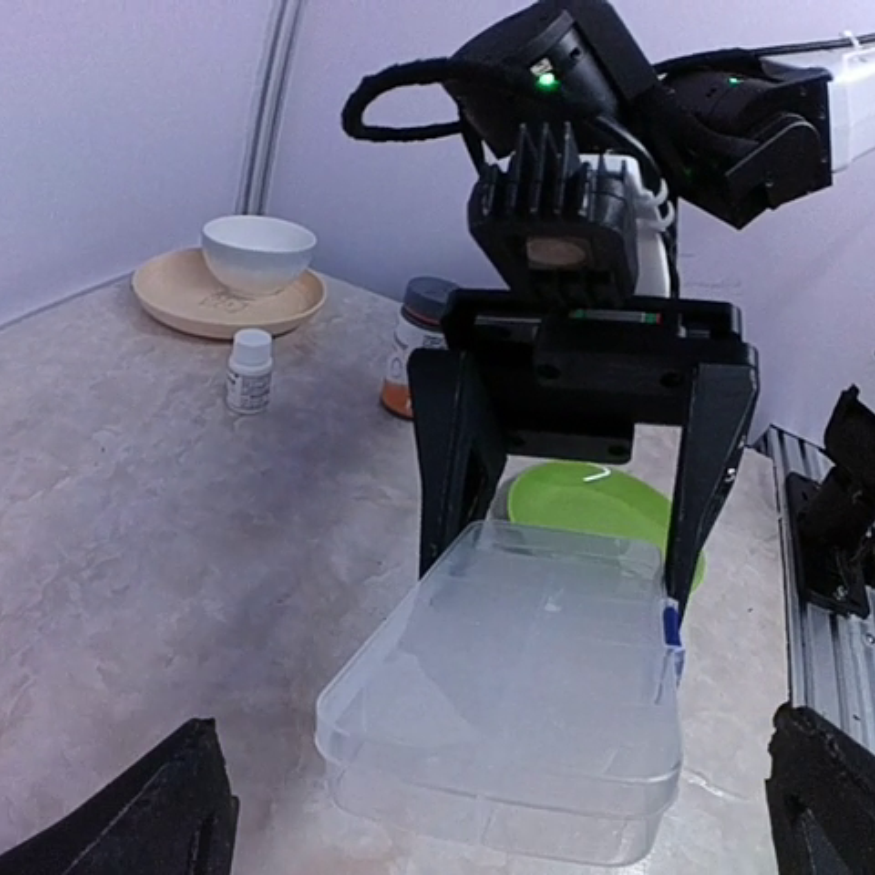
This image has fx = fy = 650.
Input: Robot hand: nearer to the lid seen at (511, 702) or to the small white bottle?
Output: Comparing the lid seen at (511, 702) with the small white bottle, the fingertips are nearer to the lid.
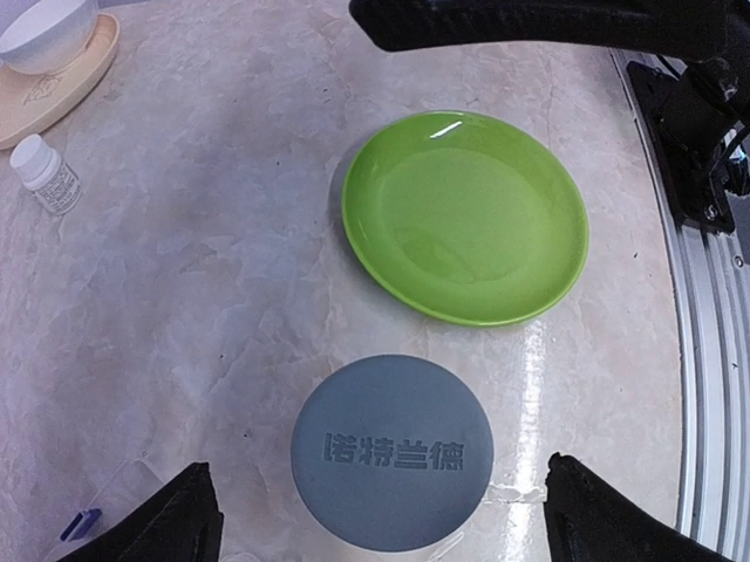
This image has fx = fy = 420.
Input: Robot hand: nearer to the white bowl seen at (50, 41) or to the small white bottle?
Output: Comparing the white bowl with the small white bottle, the fingertips are nearer to the small white bottle.
